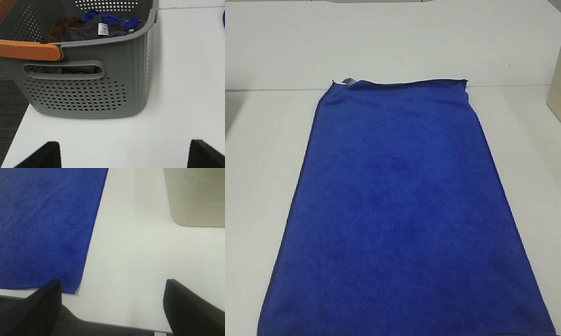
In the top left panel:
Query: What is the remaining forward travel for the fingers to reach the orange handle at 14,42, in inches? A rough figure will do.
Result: 8 in
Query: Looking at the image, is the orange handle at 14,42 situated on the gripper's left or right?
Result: left
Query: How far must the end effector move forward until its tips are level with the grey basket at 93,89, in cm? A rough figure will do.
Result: 25 cm
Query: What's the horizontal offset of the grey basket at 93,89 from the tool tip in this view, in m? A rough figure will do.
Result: left: 0.05 m
